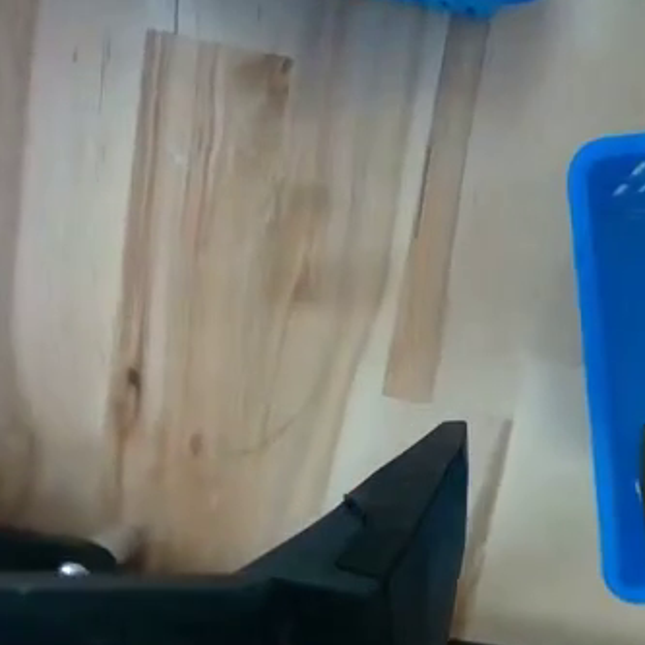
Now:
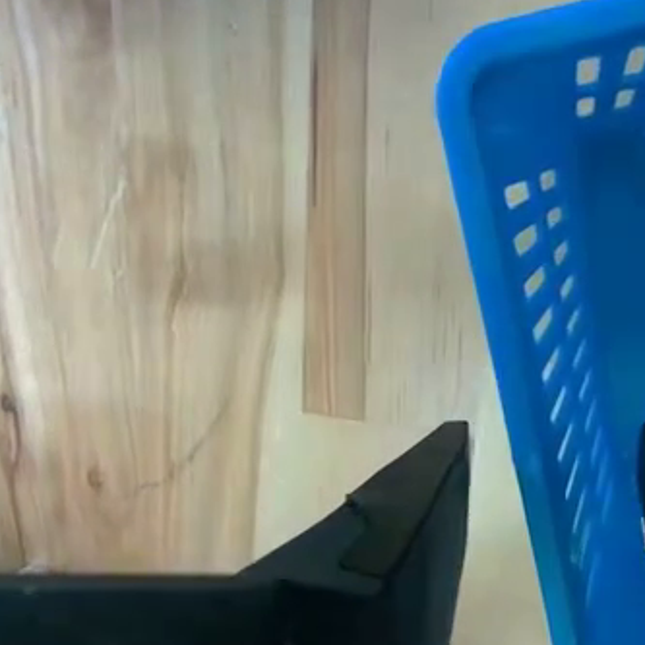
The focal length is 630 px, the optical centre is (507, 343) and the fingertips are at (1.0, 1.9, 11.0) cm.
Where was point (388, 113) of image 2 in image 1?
[476, 179]
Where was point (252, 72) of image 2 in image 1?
[384, 144]
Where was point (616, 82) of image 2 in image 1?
out of view
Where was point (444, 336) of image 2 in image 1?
[498, 340]
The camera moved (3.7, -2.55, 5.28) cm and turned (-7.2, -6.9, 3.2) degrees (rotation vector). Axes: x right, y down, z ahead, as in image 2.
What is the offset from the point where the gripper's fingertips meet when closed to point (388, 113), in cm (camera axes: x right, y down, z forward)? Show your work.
Match in image 1: (476, 179)
Lens distortion: small
Corrected for the turn = (476, 179) rotated by (7.2, 6.9, -3.2) degrees = (541, 91)
Disparity in x = 541 − 388 = 153 px
Pixels from centre = 541 − 507 = 34 px
Depth = (focal length × move right − pixels from centre × move ahead) / disparity = (630 × 3.7 − 34 × 5.28) / 153 = (2331 − 179.52) / 153 = 2151.48 / 153 = 14.1 cm
Right of the camera = (x − centre x) × depth / focal length = (388 − 507) × 14.1 / 630 = -2.7 cm
Down from the camera = (y − centre y) × depth / focal length = (113 − 343) × 14.1 / 630 = -5.1 cm
From the fingertips = (right, down, depth) − fingertips = (-2.7, -5.1, 14.1) − (1.0, 1.9, 11.0) = (-3.7, -7.0, 3.1) cm
Between the fingers? no
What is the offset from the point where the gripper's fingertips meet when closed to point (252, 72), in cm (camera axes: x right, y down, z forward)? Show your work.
Match in image 1: (384, 144)
Lens distortion: small
Corrected for the turn = (384, 144) rotated by (7.2, 6.9, -3.2) degrees = (444, 63)
Disparity in x = 444 − 252 = 192 px
Pixels from centre = 444 − 507 = -63 px
Depth = (focal length × move right − pixels from centre × move ahead) / disparity = (630 × 3.7 − (-63) × 5.28) / 192 = (2331 − (-332.64)) / 192 = 2663.64 / 192 = 13.9 cm
Right of the camera = (x − centre x) × depth / focal length = (252 − 507) × 13.9 / 630 = -5.6 cm
Down from the camera = (y − centre y) × depth / focal length = (72 − 343) × 13.9 / 630 = -6.0 cm
From the fingertips = (right, down, depth) − fingertips = (-5.6, -6.0, 13.9) − (1.0, 1.9, 11.0) = (-6.6, -7.9, 2.9) cm
Between the fingers? no
